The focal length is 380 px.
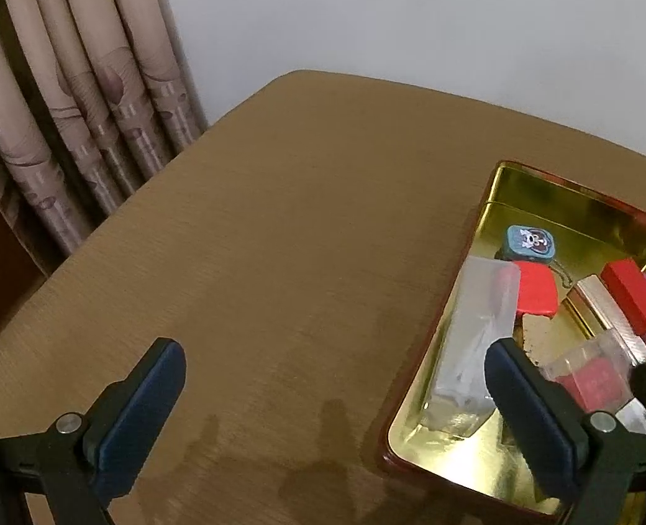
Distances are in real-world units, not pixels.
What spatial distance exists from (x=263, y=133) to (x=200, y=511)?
1.222ft

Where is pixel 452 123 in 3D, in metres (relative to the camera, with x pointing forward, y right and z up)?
(0.391, 0.146, 0.154)

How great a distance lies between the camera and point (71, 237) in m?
0.637

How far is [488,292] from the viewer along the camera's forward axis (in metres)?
0.181

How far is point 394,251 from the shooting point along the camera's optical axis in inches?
11.24

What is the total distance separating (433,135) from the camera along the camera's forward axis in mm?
378

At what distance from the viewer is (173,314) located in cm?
26.9

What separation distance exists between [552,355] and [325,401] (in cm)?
13.9

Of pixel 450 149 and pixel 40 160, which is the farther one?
pixel 40 160

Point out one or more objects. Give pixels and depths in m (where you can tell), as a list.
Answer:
- red block (634, 304): 0.194 m
- round wooden table (274, 260): 0.292 m
- clear plastic box (473, 333)
- red square case (536, 288): 0.222 m
- blue charm (530, 241): 0.246 m

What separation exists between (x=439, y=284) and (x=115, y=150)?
692 mm

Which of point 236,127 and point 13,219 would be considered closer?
point 236,127

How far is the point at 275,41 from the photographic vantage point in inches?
20.93

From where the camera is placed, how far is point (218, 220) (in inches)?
12.92

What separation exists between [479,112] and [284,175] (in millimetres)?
247

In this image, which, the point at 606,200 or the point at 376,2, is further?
the point at 376,2

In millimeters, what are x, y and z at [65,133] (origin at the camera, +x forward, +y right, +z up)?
(550, -471, 223)

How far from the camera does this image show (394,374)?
224mm
